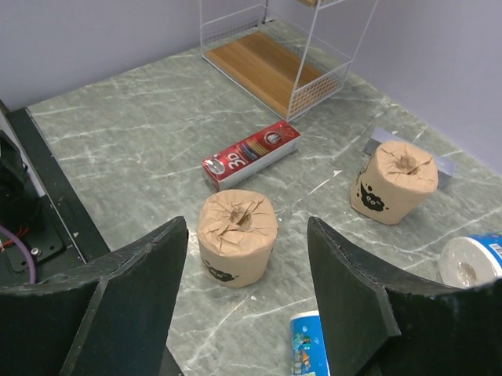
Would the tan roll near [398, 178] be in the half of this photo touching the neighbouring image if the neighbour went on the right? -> yes
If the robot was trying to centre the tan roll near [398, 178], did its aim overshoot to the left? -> yes
